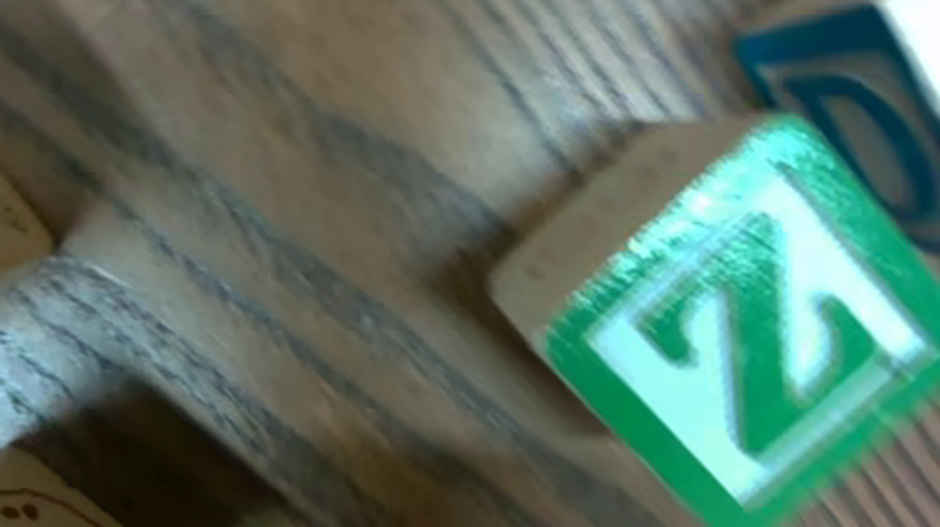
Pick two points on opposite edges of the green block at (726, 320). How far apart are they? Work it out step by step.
True size ≈ 3.0 cm
Opposite edges: (607, 423), (870, 197)
Size in pixels = √((870 − 607)² + (423 − 197)²) = 347 px
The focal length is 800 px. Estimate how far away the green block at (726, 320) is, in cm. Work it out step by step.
Distance = focal length × true size / size in pixels = 800 × 3.0 / 347 = 6.9 cm
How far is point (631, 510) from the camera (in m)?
0.11
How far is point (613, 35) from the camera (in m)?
0.10
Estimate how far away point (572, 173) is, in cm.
9.8
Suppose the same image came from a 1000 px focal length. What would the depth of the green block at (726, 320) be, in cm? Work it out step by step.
Distance = focal length × true size / size in pixels = 1000 × 3.0 / 347 = 8.6 cm
